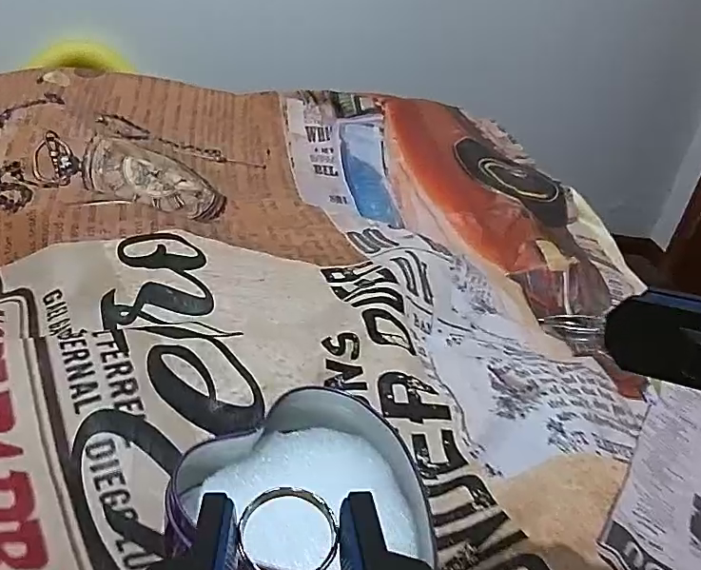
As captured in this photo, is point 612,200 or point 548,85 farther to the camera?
point 612,200

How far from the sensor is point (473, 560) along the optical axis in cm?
21.8

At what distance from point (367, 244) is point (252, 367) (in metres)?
0.221

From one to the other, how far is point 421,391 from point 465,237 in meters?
0.347

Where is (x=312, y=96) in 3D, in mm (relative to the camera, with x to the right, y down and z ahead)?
(-46, -253, 755)

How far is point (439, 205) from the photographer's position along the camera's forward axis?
65.0 centimetres

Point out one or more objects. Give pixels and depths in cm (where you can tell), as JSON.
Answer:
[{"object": "bedspread", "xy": [3, 475], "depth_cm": 18.6}, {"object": "purple heart-shaped tin", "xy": [394, 453], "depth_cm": 23.3}, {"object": "plain silver ring", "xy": [289, 535]}]

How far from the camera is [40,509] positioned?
184 millimetres

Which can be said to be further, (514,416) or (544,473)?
(514,416)

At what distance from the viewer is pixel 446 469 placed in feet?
0.912

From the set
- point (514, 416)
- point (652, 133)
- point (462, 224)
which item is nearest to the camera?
point (514, 416)

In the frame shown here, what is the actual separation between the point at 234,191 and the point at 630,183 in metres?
1.842

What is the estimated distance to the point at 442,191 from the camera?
0.661 m

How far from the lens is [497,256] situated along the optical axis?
615mm

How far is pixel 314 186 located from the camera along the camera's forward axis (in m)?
0.630

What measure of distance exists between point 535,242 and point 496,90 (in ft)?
3.560

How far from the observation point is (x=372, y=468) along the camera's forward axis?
0.230 metres

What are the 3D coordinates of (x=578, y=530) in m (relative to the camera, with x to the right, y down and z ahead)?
(0.102, 0.102, 0.224)
